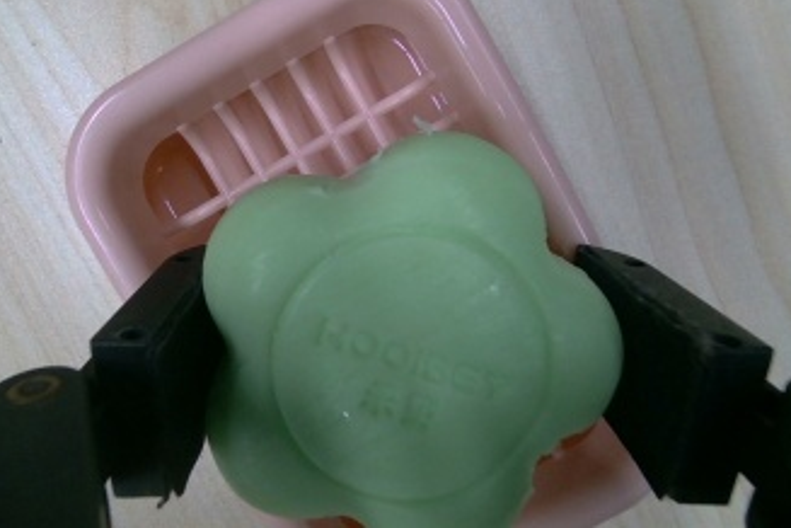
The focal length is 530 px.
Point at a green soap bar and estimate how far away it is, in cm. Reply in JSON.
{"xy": [424, 345], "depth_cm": 6.6}
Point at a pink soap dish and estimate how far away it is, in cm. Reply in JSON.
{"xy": [354, 61], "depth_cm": 11.9}
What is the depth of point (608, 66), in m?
0.12
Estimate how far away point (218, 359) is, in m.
0.08
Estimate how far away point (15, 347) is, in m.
0.13
